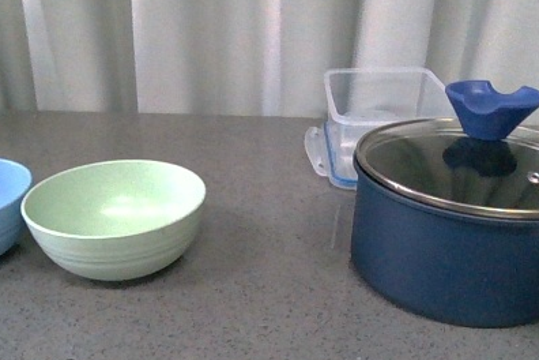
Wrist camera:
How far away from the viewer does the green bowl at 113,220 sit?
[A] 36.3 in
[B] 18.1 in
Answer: B
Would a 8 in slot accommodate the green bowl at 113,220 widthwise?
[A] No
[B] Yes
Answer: B
